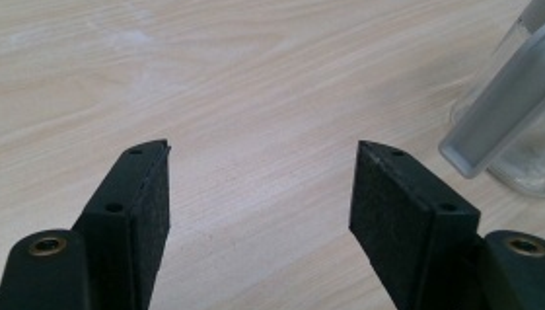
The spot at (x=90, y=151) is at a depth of 202 millimeters.
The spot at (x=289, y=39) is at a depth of 279 millimeters.
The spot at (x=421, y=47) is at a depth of 296 millimeters.
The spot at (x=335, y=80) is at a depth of 263 millimeters.
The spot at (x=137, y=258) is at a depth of 77 millimeters.
